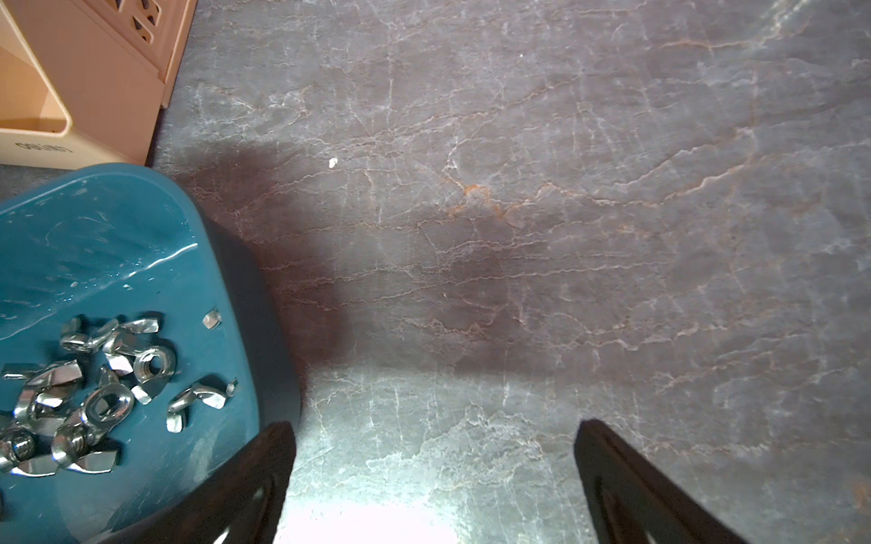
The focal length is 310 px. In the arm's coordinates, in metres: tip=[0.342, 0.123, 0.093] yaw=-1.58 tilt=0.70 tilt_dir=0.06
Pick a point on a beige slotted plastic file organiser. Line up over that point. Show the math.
Beige slotted plastic file organiser: pixel (89, 55)
Going straight down, the gripper lands at: (440, 398)
Error right in the picture ≈ -0.190 m
Error up in the picture ≈ 0.169 m
Picture right, in the arm's axes = (cos(yaw), sin(yaw)) = (cos(-1.58), sin(-1.58)) = (-0.009, -1.000)
Picture up, in the arm's axes = (-sin(yaw), cos(yaw)) = (1.000, -0.009)
Move = error right * picture right + error up * picture up = -0.190 * (-0.009, -1.000) + 0.169 * (1.000, -0.009) = (0.171, 0.188) m
Target = tip + move = (0.342, 0.123) + (0.171, 0.188) = (0.513, 0.311) m
Length of the move = sqrt(0.171^2 + 0.188^2) = 0.254 m
Lined up to begin with (within 0.02 m)? 0.254 >= 0.02, so no
